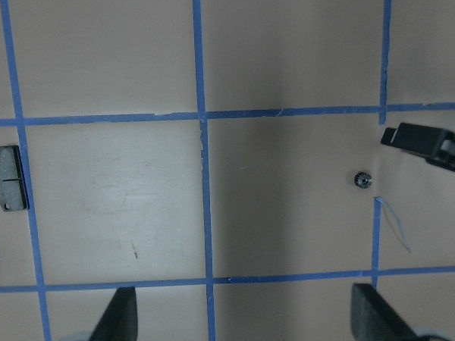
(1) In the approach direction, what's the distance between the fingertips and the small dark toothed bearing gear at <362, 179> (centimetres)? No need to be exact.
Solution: Approx. 33cm.
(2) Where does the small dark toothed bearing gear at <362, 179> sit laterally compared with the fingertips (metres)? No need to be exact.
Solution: 0.19m to the right.
